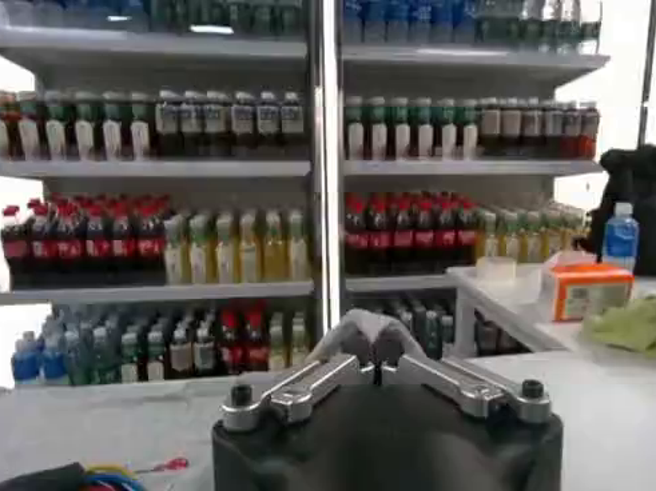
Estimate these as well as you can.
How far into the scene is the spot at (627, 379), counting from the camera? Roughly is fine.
~2 ft
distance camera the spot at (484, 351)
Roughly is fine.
~5 ft
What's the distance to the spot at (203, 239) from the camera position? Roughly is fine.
~4 ft
